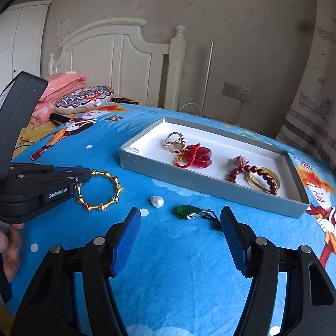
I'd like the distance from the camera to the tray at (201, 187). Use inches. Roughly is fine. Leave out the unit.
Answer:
8
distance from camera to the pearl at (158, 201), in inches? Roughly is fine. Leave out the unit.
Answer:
7
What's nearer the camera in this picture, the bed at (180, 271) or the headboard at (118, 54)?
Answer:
bed
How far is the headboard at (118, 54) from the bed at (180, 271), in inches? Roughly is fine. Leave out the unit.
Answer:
48
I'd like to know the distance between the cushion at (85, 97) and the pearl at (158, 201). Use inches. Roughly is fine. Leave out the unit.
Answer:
31
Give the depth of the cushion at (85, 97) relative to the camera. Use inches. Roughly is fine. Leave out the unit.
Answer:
28
